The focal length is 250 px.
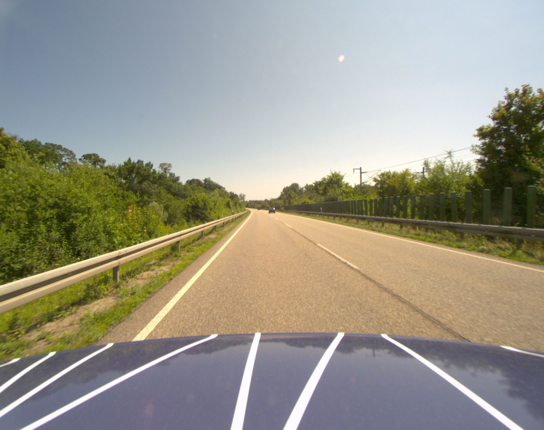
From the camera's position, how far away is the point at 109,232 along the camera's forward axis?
876 cm

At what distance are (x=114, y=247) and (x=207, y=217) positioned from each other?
69.6ft

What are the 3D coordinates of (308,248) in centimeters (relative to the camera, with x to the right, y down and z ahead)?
(138, 132, 974)

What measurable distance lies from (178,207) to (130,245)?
40058mm

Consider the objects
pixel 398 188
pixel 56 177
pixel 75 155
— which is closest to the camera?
pixel 56 177

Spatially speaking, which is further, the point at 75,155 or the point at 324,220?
the point at 75,155

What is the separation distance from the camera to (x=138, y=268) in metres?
7.09

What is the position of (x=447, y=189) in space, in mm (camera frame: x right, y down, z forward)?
(10194, -1479, 14944)

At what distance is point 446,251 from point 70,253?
12.3 m

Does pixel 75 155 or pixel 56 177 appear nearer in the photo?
pixel 56 177

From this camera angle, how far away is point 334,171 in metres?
38.8

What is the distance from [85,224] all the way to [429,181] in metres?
17.0

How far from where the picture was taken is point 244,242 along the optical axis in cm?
1152

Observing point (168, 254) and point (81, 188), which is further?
point (168, 254)

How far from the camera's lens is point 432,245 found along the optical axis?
9810 mm

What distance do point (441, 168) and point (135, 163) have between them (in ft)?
212

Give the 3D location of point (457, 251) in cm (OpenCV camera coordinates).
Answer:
(611, 121, 857)

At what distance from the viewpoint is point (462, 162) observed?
50.0ft

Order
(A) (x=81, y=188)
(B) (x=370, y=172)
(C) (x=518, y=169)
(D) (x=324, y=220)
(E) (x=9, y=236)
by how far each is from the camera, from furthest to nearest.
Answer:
1. (B) (x=370, y=172)
2. (D) (x=324, y=220)
3. (C) (x=518, y=169)
4. (A) (x=81, y=188)
5. (E) (x=9, y=236)

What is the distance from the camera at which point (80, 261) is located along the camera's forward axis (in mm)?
7314

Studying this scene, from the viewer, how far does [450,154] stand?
15.2 metres

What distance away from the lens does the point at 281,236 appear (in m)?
14.0

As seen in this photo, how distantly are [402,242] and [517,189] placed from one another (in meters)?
5.01
